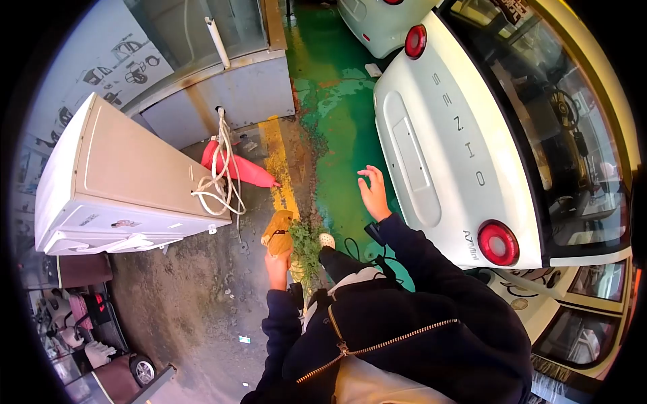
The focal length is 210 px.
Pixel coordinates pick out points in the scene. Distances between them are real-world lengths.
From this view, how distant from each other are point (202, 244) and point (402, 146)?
4.903ft

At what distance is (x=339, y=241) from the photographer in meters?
1.581

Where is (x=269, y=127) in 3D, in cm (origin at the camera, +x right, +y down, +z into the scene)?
(-47.3, -68.6, 145.0)

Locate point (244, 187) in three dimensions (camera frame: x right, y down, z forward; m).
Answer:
(-0.622, -0.210, 1.408)

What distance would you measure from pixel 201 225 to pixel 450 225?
5.069 ft

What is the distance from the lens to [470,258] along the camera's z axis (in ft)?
2.348

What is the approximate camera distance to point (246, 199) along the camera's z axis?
4.593 ft

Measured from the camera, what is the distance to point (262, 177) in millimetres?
1361

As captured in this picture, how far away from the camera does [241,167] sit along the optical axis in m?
1.325

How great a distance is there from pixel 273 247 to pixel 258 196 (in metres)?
1.030

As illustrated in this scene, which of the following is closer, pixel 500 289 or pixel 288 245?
pixel 288 245

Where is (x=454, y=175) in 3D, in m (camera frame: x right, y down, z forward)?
(0.468, -0.157, 0.671)

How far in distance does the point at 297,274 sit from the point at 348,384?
118.4 cm

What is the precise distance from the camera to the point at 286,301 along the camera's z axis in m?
0.474

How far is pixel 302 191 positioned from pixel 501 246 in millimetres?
1232

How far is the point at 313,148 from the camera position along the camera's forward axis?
1460mm

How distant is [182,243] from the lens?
4.306ft

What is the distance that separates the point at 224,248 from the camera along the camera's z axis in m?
1.367

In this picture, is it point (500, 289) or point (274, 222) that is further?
point (500, 289)

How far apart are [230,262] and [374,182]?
1.270 m
